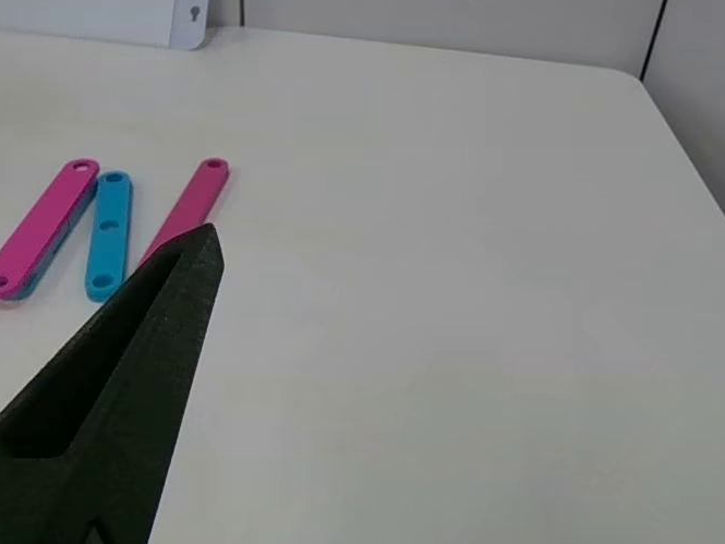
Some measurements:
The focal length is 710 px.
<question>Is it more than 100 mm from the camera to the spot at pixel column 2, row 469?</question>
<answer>no</answer>
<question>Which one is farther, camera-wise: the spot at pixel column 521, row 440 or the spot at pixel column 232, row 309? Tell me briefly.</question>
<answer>The spot at pixel column 232, row 309 lies farther out.</answer>
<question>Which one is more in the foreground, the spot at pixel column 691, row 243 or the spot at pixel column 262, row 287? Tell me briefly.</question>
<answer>Closer: the spot at pixel column 262, row 287</answer>
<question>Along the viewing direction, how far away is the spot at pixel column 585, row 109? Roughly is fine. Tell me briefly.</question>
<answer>Somewhere near 605 mm.</answer>
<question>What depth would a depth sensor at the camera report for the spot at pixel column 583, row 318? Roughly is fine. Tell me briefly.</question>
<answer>The depth is 372 mm.</answer>
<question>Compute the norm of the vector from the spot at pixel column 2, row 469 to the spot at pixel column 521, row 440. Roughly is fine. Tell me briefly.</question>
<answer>Roughly 253 mm.</answer>
